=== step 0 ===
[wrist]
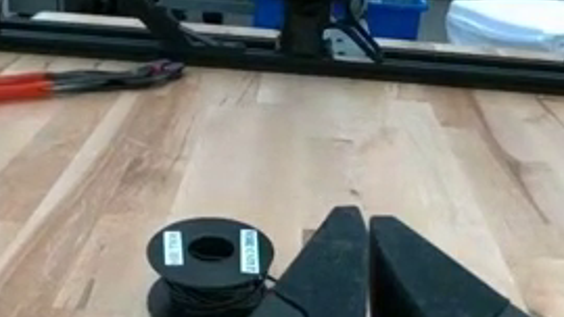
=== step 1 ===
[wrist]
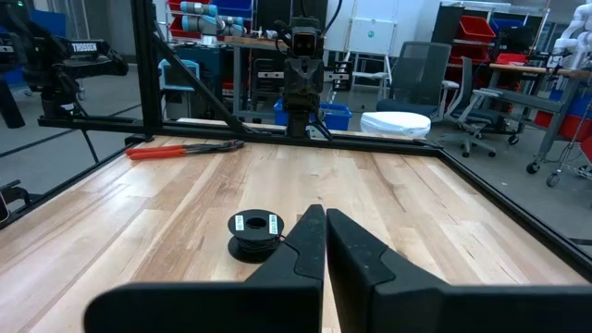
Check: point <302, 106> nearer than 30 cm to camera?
Nope.
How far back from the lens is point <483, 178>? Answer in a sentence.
Relative to the camera, point <483, 178> sits at a depth of 60.4 cm.
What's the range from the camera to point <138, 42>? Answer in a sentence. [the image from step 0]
In camera coordinates, point <138, 42> has a depth of 75.3 cm.
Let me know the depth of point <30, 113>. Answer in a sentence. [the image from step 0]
The depth of point <30, 113> is 59.4 cm.
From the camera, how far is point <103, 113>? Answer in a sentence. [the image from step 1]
Point <103, 113> appears at a camera distance of 349.3 cm.
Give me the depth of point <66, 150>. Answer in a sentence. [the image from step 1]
Looking through the camera, point <66, 150> is about 249.7 cm away.
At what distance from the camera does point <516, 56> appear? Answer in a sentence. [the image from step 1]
The estimated depth of point <516, 56> from the camera is 354.6 cm.
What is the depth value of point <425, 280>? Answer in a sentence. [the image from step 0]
The image puts point <425, 280> at a depth of 8.0 cm.
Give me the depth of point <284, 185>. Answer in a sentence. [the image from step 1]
Point <284, 185> has a depth from the camera of 54.1 cm.
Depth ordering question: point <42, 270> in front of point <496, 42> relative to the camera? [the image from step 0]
Yep.
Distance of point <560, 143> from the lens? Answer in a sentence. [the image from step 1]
The distance from the camera to point <560, 143> is 304.2 cm.
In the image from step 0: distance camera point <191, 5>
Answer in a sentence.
The depth of point <191, 5> is 288.2 cm.
